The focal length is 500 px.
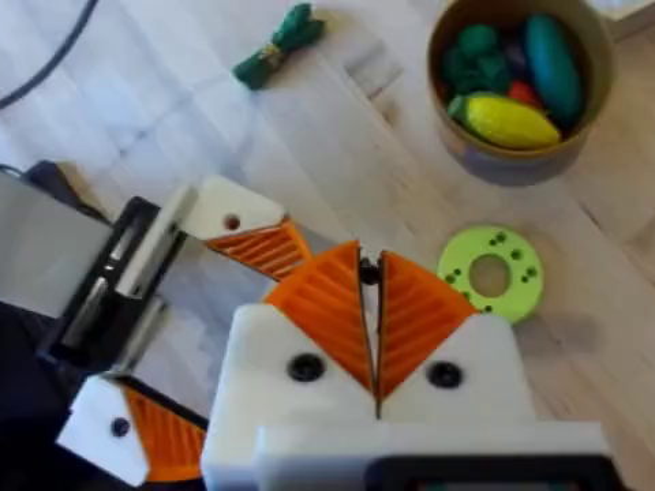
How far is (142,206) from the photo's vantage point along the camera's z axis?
0.954ft

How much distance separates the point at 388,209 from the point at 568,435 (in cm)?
36.5

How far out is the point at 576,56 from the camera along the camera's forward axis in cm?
37.9

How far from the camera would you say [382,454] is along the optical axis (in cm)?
10.2

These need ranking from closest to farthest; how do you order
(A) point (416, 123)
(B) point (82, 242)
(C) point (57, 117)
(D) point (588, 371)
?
(B) point (82, 242) < (D) point (588, 371) < (A) point (416, 123) < (C) point (57, 117)

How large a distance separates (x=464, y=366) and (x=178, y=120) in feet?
1.44

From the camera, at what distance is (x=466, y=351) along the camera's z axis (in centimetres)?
14.7

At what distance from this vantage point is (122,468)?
0.937 ft

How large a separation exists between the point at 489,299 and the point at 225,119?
0.30 meters

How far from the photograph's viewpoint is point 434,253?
1.467 ft

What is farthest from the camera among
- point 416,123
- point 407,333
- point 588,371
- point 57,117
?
point 57,117

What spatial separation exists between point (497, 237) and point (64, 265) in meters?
0.33

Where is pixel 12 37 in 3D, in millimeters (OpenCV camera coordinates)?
(-330, -220, 548)

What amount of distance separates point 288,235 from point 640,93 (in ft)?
1.18

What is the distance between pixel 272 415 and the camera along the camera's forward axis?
4.95 inches

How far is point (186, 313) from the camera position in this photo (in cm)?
48.4

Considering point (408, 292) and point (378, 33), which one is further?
point (378, 33)

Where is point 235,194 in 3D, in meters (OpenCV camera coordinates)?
(-0.054, -0.030, 0.297)

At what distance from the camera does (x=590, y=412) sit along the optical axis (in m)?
0.41

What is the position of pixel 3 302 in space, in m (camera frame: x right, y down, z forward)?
(-0.154, 0.027, 0.251)

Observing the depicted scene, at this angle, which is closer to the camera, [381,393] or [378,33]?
[381,393]

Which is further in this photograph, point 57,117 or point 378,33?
point 57,117

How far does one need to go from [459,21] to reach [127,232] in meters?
0.29
